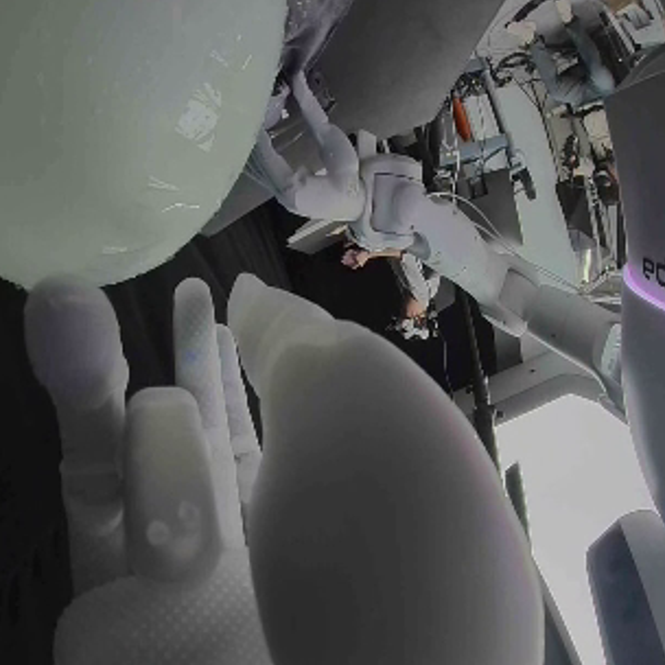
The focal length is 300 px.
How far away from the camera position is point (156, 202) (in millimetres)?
86

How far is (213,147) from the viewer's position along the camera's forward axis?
0.305 ft

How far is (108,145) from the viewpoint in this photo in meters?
0.06

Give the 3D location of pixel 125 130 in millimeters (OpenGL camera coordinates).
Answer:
(-54, 48, -64)

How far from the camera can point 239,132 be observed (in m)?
0.10

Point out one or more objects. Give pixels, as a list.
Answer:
- balloon (108, 66)

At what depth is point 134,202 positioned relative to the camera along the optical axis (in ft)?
0.26

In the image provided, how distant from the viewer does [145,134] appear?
0.226 feet

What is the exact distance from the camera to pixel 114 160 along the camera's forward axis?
0.07 meters

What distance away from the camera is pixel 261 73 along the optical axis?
0.10 m
